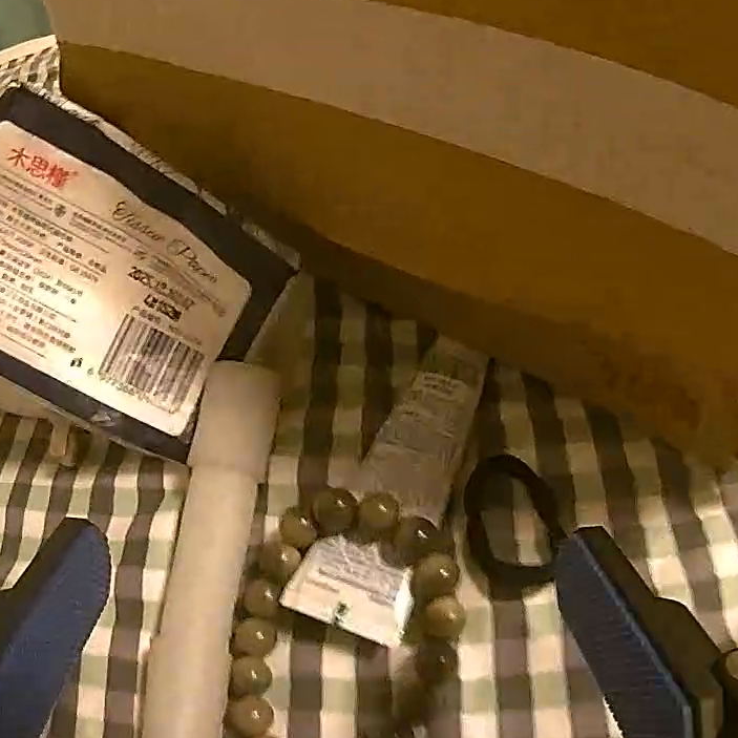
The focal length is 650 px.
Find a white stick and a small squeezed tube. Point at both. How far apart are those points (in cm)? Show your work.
White stick: pixel (211, 572), depth ~ 17.6 cm
Small squeezed tube: pixel (399, 489), depth ~ 18.5 cm
Difference in the image plane ~ 5.9 cm
Depth difference = 18.5 - 17.6 = 0.9 cm
Straight-line distance = sqrt(difference in the image plane**2 + depth difference**2) = sqrt(5.9**2 + 0.9**2) = 6.0 cm
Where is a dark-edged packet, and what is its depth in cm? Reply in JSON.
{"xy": [84, 267], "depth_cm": 20.0}
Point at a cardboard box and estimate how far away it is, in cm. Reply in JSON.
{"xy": [494, 152], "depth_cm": 13.4}
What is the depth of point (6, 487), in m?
0.222
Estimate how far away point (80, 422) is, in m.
0.200
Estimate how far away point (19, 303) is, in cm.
19.3
